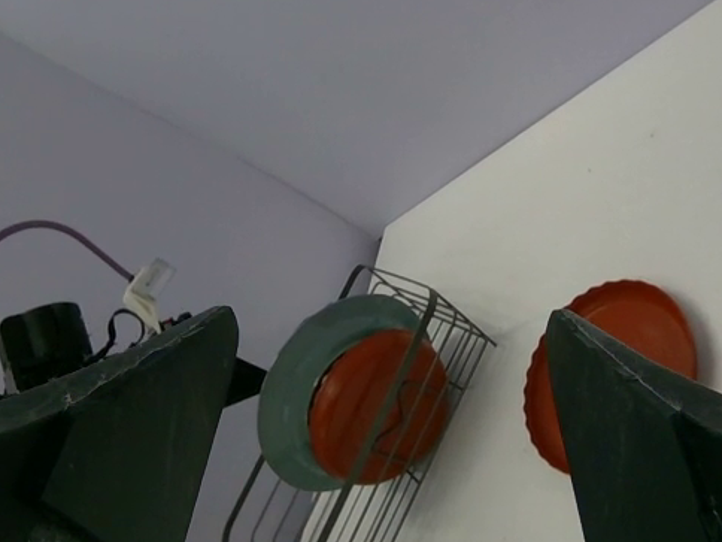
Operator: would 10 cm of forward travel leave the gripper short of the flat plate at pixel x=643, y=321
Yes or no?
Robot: yes
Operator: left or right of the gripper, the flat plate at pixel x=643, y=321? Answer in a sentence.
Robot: The flat plate at pixel x=643, y=321 lies to the gripper's right.
